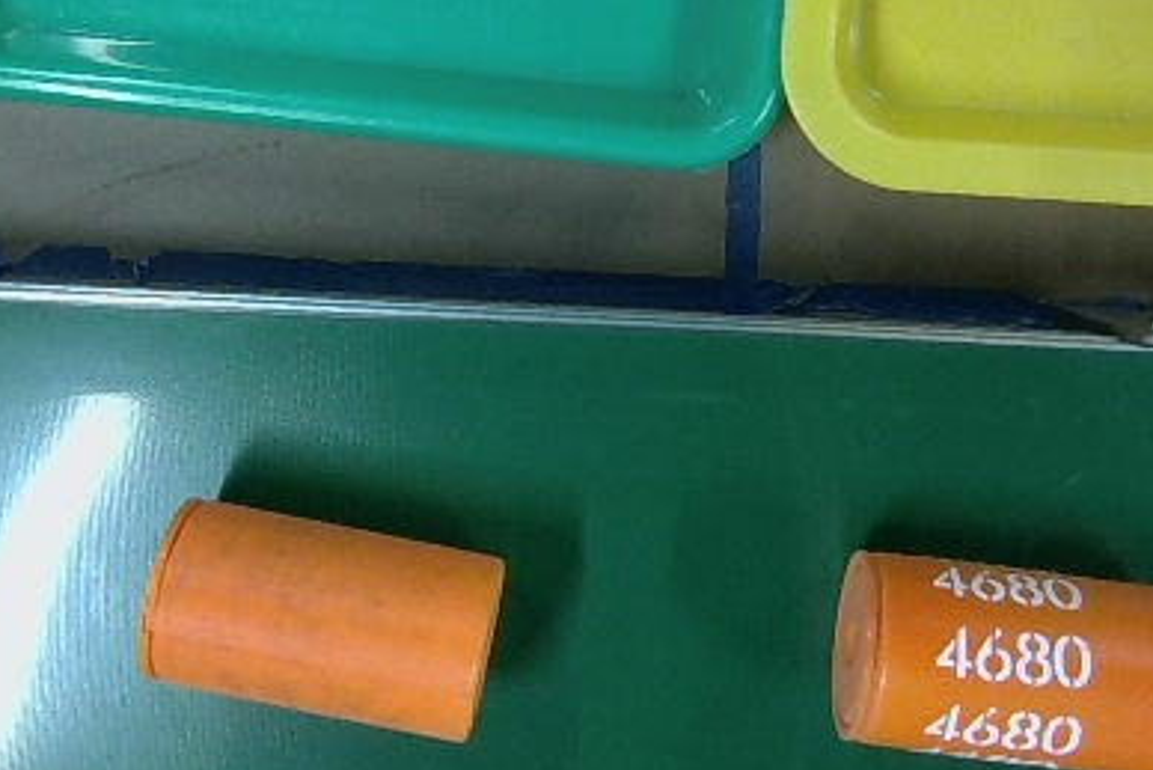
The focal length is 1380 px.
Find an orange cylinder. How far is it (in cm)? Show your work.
Location: (961, 661)
Edges: (1013, 763), (1038, 571)
Apparent size = sqrt((1038 - 1013)^2 + (763 - 571)^2) = 194 px
Real size ≈ 4.5 cm
Distance from the camera = focal length * real size / apparent size = 1380 * 4.5 / 194 = 32.0 cm
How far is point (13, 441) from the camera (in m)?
0.349
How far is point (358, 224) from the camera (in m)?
0.410
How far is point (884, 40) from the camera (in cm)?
39.2
